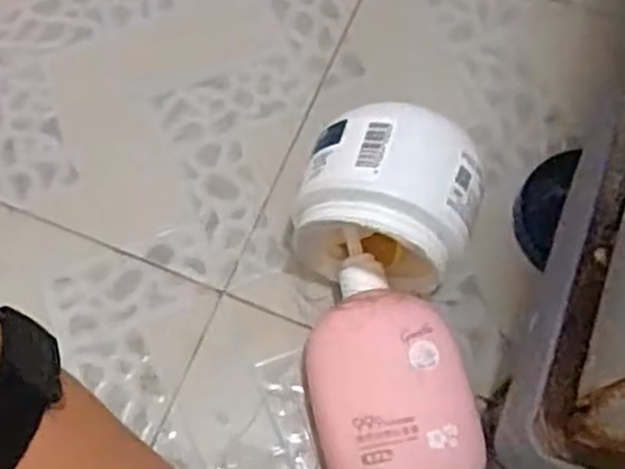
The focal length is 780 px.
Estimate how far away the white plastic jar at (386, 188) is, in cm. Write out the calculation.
Endpoints: (401, 103), (401, 291)
Actual size ≈ 10.9 cm
Apparent size = 291 - 103 = 188 px
Depth = focal length * actual size / apparent size = 780 * 10.9 / 188 = 45.2 cm
